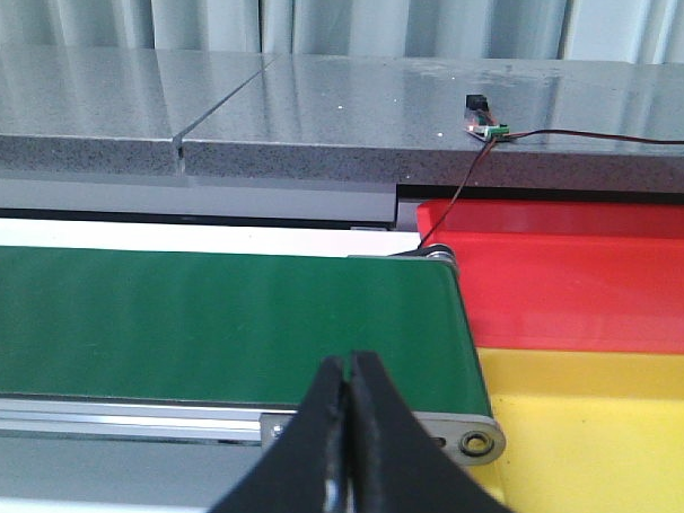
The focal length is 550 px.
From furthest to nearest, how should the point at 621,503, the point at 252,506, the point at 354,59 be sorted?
the point at 354,59 → the point at 621,503 → the point at 252,506

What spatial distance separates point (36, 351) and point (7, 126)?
38.9 centimetres

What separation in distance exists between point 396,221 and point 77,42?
3.120 feet

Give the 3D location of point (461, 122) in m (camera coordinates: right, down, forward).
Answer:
(0.138, -0.156, 0.642)

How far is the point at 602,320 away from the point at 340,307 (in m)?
0.244

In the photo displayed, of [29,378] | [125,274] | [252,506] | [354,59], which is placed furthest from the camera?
[354,59]

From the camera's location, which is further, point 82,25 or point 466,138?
point 82,25

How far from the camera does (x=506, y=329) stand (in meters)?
0.442

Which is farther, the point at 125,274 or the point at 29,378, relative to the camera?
the point at 125,274

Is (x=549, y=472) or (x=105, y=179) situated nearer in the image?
(x=549, y=472)

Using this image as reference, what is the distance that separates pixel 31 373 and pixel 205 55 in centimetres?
87.7

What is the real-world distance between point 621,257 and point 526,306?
0.489 ft

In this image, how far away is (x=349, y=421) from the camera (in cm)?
9.4

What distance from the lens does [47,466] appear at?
31.9cm

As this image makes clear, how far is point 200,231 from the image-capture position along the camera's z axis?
0.600 m

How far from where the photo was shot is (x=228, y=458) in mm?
323

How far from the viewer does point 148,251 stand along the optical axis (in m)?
0.397

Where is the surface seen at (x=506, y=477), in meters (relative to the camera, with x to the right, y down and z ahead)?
(0.093, 0.125, 0.318)

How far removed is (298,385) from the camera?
0.917 ft

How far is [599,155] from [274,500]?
551 millimetres

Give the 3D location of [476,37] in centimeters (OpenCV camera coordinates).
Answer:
(27.7, -45.1, 114.1)

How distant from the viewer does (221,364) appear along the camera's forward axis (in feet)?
0.960

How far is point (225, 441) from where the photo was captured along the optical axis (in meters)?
0.274
